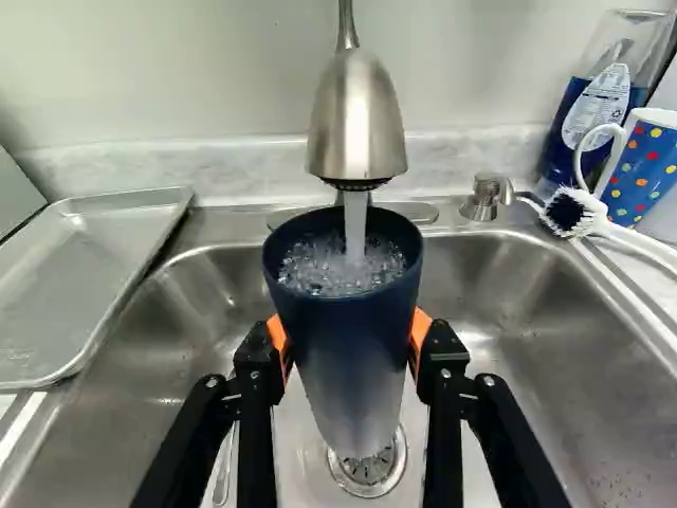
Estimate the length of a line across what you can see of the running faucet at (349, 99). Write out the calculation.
Actual size ~ 4.1 cm
Edges: (314, 103), (395, 95)
Apparent size = sqrt((395 - 314)**2 + (103 - 95)**2) = 81 px
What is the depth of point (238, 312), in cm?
40.7
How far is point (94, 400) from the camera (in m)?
0.229
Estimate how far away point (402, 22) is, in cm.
31.6
